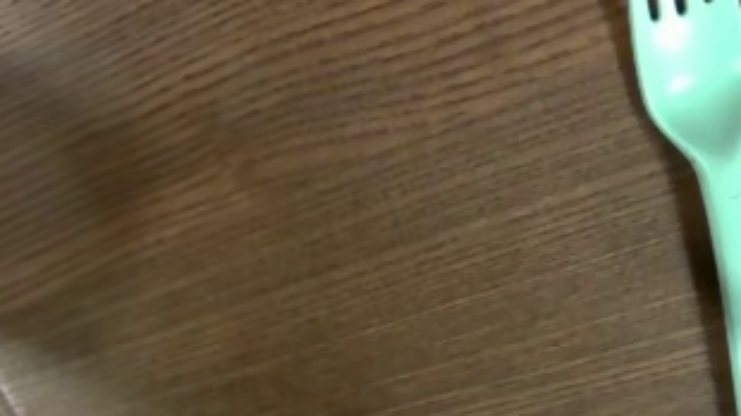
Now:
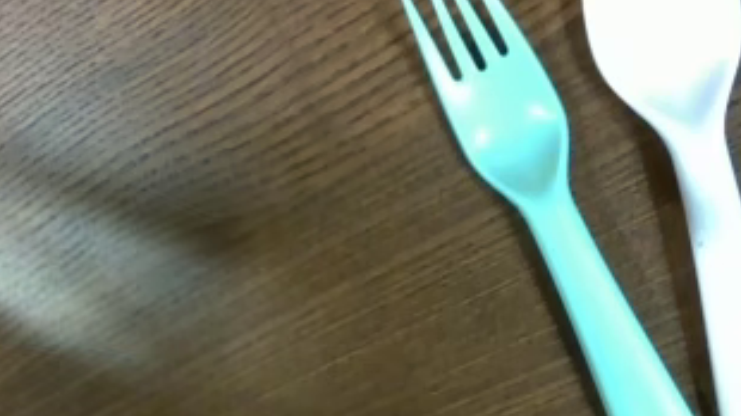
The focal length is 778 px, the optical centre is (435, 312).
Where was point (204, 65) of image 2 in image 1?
out of view
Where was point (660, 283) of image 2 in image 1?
out of view
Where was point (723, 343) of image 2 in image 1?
out of view
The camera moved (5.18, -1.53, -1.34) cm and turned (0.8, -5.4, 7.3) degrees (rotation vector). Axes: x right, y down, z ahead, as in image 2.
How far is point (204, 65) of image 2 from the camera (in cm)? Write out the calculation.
Match in image 1: out of view, so can't triangulate
Depth by eye ≈ 19.7 cm
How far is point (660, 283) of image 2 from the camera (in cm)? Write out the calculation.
Match in image 1: out of view, so can't triangulate
Depth by eye ≈ 19.6 cm
